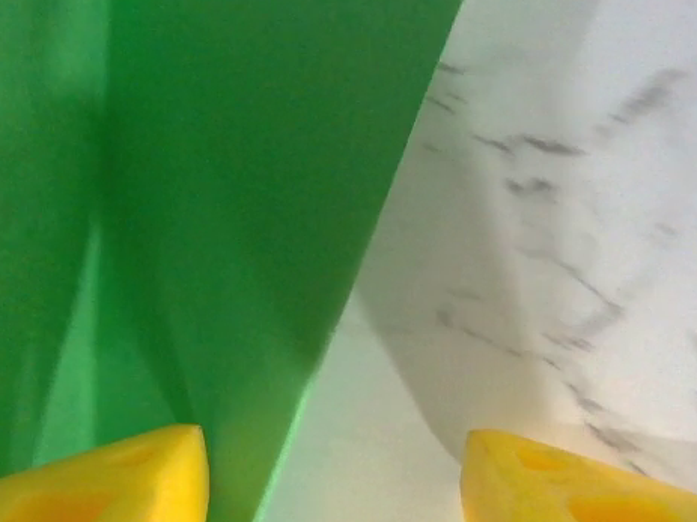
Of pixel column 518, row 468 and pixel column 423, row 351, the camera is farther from pixel column 423, row 351.
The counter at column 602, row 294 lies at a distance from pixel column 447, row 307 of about 2.4cm.
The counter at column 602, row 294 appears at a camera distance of 9.1cm.
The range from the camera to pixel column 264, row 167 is 10.6cm.
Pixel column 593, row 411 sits 9.0cm from the camera.
